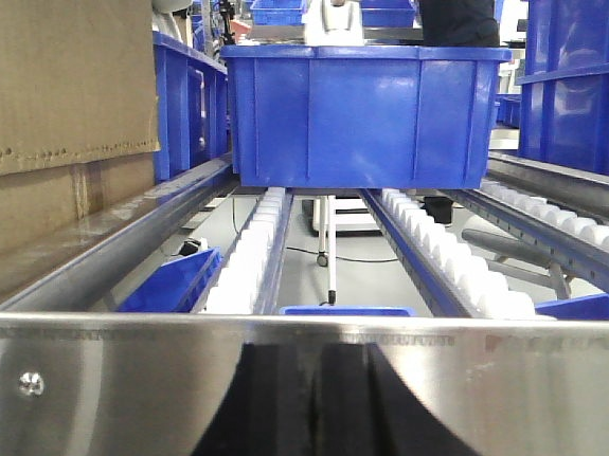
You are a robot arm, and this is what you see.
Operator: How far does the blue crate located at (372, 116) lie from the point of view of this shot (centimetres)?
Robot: 65.9
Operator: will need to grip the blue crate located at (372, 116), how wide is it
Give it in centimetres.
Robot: 17.3
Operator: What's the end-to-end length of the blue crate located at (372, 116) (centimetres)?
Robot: 32.9
